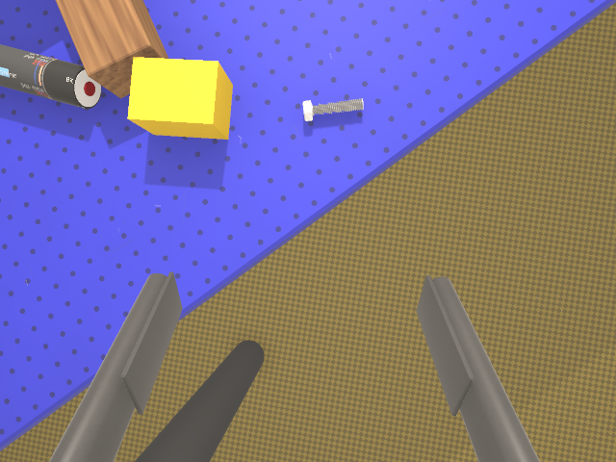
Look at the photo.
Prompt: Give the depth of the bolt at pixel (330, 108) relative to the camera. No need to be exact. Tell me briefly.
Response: Roughly 7 inches.

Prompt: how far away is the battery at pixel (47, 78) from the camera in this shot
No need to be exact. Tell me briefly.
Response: Maybe 7 inches.

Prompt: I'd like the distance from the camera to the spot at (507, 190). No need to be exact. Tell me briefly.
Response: Looks like 38 inches.

